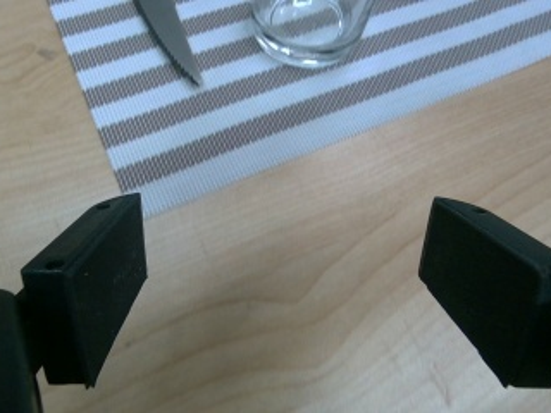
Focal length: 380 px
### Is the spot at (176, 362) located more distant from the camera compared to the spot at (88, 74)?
No.

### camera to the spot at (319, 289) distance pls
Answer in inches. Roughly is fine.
Around 6 inches.

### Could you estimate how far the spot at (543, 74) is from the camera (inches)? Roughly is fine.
Around 8 inches.

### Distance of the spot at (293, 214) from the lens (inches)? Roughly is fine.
Around 6 inches.

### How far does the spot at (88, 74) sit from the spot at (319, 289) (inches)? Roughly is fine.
Around 6 inches.

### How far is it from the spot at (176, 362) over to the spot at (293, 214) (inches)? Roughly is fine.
Around 3 inches.

